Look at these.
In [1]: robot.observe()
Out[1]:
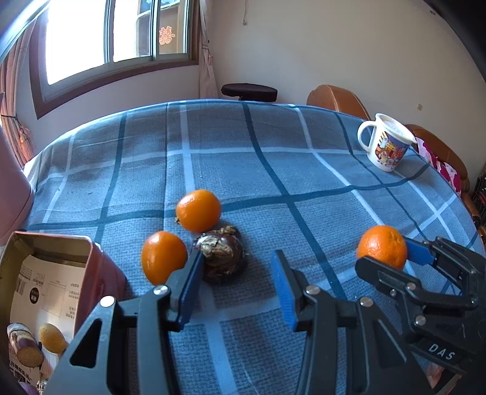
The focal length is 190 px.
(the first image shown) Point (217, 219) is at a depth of 16 cm.
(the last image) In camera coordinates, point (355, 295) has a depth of 12 cm.
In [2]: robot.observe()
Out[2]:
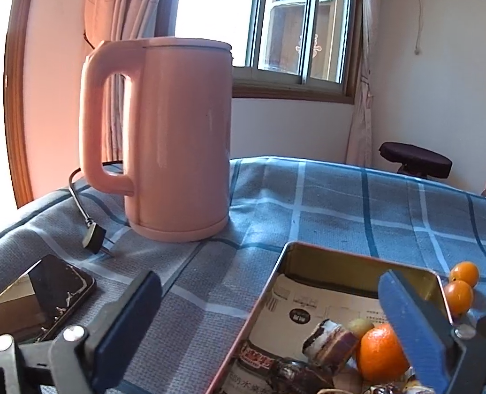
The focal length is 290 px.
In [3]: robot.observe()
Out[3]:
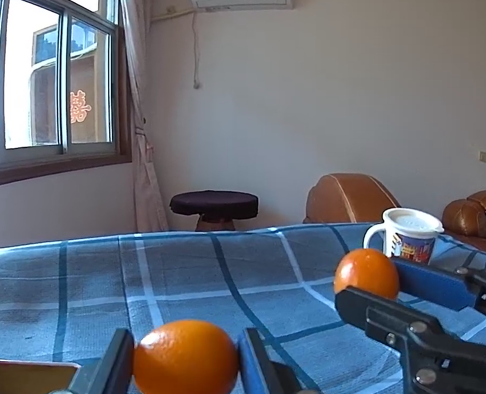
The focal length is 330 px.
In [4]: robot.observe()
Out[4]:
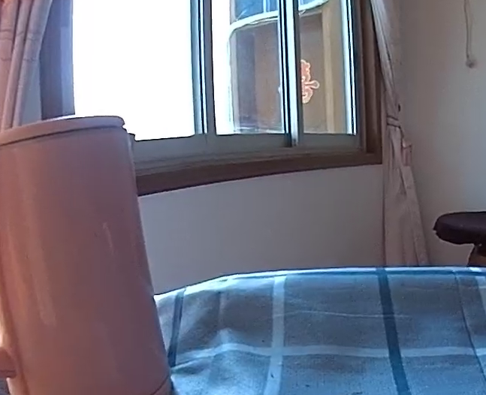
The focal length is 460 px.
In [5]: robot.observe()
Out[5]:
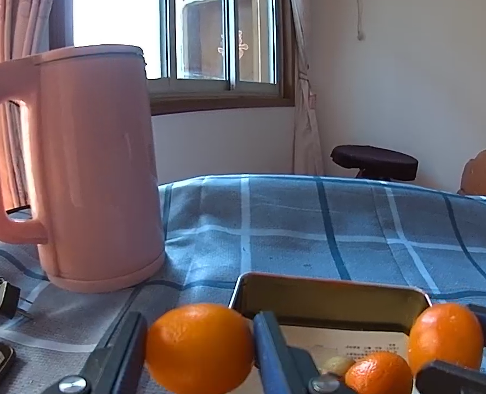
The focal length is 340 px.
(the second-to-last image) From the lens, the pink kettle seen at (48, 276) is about 30 cm away.
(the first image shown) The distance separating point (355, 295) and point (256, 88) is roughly 204 cm.
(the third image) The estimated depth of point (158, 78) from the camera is 253 cm.
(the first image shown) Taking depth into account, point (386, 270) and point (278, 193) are 14 cm apart.
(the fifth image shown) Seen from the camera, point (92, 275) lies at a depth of 28 cm.
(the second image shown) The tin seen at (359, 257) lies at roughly 24 cm from the camera.
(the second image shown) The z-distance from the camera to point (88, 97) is 24 cm.
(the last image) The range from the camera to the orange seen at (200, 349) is 10 cm.
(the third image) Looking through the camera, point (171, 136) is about 259 cm away.
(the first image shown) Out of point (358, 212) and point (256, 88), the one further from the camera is point (256, 88).
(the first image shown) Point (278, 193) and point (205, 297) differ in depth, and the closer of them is point (205, 297).
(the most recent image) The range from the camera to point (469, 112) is 201 cm.
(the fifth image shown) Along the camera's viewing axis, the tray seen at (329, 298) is 25 cm out.
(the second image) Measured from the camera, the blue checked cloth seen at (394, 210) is 39 cm away.
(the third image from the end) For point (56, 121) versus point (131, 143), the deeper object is point (131, 143).
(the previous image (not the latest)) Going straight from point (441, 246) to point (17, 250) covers 249 cm.
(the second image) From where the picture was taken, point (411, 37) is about 194 cm away.
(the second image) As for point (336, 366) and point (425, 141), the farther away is point (425, 141).
